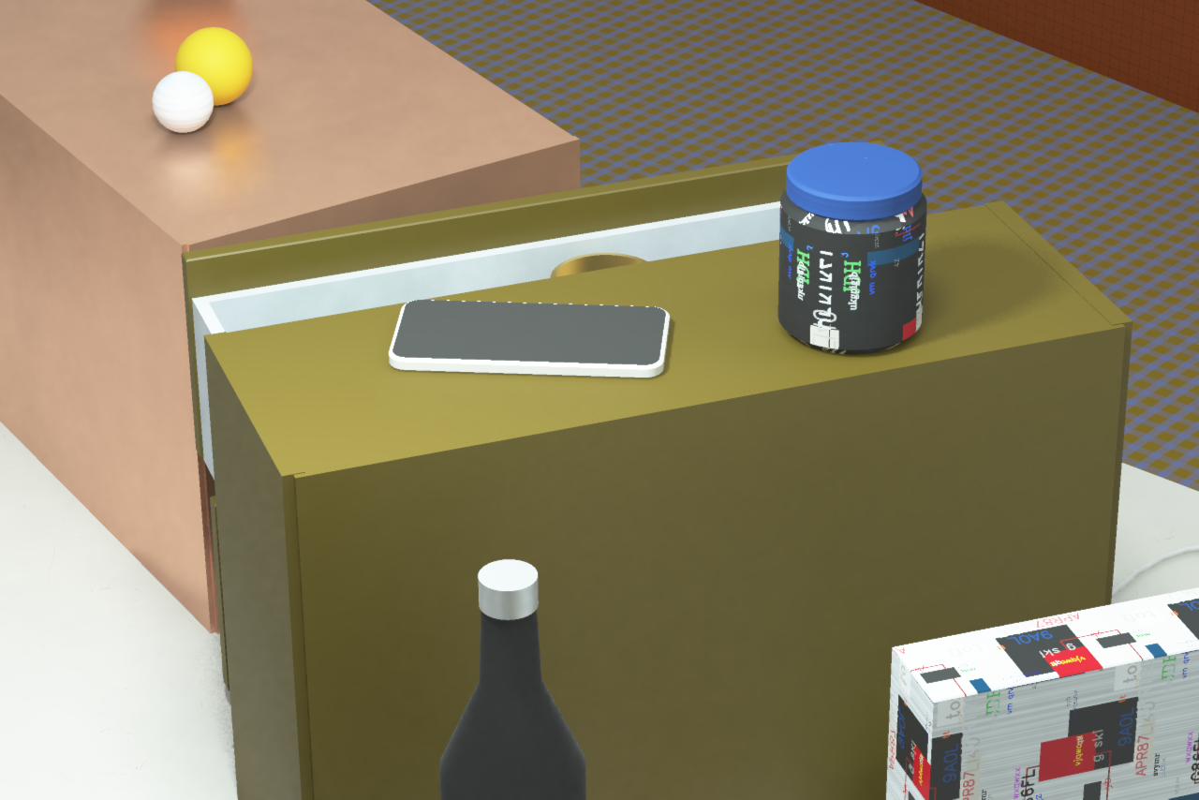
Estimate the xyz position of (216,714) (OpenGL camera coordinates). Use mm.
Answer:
(-240, -197, -2138)

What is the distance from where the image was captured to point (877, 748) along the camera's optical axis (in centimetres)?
198.5

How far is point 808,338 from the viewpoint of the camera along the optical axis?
187.7 centimetres

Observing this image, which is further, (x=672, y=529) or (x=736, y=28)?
(x=736, y=28)

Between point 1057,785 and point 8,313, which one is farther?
point 8,313

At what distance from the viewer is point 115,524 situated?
91.28 inches

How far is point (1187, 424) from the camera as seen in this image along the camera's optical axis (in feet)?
14.308

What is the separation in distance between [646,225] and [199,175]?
29.2 centimetres

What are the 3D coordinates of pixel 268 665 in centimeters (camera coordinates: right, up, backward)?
(-18.4, -14.7, -189.0)

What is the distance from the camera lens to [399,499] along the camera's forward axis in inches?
70.60

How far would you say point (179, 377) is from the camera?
2.145 metres

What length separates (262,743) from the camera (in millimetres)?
1947

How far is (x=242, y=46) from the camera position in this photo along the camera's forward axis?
7.373ft

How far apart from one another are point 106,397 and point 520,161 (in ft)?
1.065

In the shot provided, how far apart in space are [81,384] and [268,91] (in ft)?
0.770

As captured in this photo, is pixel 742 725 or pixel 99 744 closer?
pixel 742 725

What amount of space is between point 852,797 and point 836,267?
1.114ft
